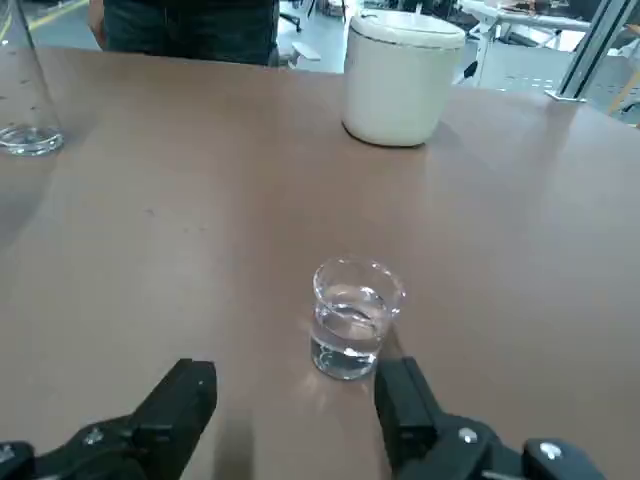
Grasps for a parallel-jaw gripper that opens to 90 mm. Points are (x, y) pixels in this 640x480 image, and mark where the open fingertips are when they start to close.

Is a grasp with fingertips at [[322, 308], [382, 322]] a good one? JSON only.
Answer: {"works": false, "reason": "too_narrow"}

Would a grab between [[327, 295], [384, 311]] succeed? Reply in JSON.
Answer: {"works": false, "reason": "too_narrow"}

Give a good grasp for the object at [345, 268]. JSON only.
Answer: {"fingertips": [[294, 300], [411, 331]]}

